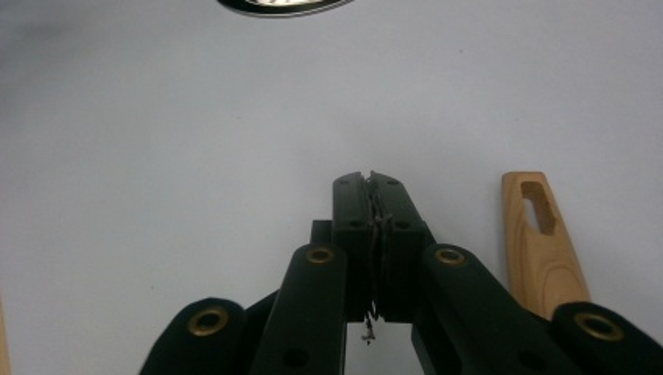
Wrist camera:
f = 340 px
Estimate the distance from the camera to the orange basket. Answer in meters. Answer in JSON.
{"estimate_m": null}
Report the point-to-point distance between the point at (147, 97) and the point at (30, 111). Answer in meters. Answer in JSON.
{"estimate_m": 0.079}
